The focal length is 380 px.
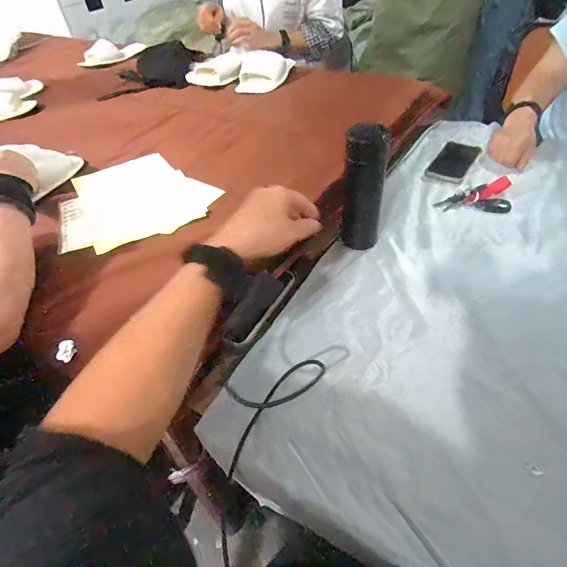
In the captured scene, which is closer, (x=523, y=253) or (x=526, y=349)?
(x=526, y=349)

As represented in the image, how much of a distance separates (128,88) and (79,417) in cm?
110.6

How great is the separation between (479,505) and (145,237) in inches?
21.17

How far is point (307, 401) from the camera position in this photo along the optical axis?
480 mm

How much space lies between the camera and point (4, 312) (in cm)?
44.4

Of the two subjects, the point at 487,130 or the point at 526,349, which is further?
the point at 487,130

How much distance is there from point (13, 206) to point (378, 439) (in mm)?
557

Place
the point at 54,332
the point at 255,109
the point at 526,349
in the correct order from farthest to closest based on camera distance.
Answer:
the point at 255,109, the point at 526,349, the point at 54,332

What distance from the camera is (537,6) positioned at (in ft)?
3.577

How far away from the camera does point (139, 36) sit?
2170 millimetres

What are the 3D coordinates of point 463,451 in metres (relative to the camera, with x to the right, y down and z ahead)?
(0.205, 0.193, 0.436)

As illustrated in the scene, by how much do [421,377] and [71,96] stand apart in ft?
3.924

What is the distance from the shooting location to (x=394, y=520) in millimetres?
389

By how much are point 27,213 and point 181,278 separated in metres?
0.342

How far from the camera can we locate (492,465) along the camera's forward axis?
16.75 inches

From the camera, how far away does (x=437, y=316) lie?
553 millimetres

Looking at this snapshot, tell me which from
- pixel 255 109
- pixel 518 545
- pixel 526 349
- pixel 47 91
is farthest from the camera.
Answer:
pixel 47 91

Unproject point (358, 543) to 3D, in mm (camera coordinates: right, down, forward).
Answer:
(75, 259, 381)

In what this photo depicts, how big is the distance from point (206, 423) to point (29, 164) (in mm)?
533

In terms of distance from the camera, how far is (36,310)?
1.557ft

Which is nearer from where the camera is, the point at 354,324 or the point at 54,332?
the point at 54,332

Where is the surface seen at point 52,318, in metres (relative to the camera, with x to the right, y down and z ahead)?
(-0.284, 0.043, 0.468)

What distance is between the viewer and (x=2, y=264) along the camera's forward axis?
0.460 meters
